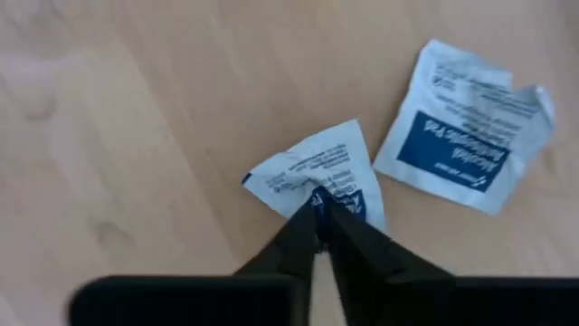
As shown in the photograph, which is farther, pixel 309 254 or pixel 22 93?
pixel 22 93

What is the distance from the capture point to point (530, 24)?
0.314ft

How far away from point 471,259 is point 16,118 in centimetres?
17.3

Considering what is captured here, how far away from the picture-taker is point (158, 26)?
98mm

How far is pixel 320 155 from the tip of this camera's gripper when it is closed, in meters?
0.023

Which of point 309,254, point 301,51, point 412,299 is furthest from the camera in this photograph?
point 301,51

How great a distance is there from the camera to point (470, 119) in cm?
9.9

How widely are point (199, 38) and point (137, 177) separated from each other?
0.177 feet

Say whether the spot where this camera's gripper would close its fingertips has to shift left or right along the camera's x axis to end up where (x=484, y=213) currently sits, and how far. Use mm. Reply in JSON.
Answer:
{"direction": "right", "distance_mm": 60}

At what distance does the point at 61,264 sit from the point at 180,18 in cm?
10.2

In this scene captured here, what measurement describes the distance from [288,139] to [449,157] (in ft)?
0.183

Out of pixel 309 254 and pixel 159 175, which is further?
pixel 159 175

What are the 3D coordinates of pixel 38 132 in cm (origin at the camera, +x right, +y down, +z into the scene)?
(-9.0, -1.2, 10.4)

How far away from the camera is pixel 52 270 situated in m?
0.112

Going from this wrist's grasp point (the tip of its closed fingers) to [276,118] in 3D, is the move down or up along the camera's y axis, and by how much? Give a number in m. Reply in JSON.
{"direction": "up", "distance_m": 0.035}

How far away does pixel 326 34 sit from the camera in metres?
0.098

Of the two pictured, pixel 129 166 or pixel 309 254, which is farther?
pixel 129 166

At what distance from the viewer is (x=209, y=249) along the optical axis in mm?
109

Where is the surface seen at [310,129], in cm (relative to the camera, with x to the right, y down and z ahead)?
(0.7, -1.2, 10.2)

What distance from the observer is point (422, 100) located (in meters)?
0.099

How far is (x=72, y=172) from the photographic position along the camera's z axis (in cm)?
10.6

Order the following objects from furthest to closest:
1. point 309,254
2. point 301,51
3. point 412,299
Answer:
point 301,51, point 309,254, point 412,299

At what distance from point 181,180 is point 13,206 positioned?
65 millimetres

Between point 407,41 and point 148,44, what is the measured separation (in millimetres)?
87

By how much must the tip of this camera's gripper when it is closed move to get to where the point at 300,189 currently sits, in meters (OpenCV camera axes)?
(-0.007, -0.010, -0.006)

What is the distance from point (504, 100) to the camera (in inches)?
3.86

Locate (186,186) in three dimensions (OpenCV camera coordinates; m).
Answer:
(-0.038, 0.008, 0.106)
